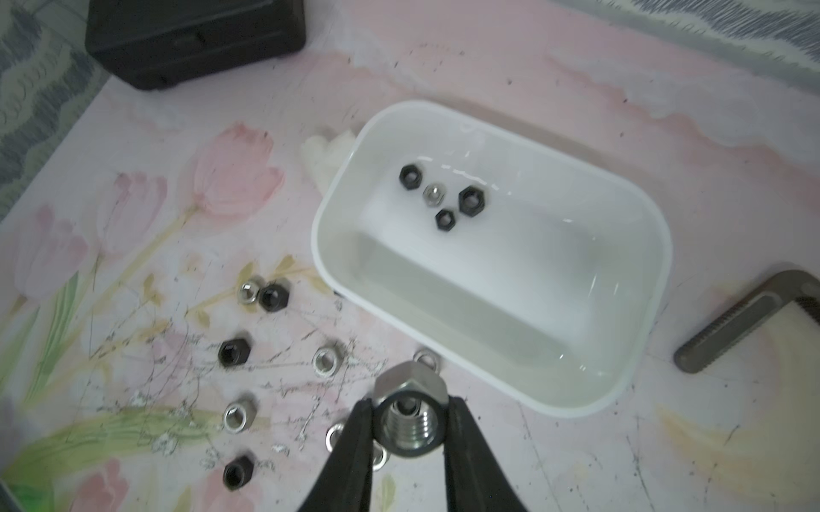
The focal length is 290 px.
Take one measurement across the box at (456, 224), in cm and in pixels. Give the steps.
Real size ~ 27.3 cm
Edge pixels: (343, 161), (648, 333)
Size in pixels = sqrt((648 - 343)**2 + (333 - 161)**2) = 350 px
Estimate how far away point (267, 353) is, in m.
0.282
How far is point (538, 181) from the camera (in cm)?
27.4
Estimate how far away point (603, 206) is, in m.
0.262
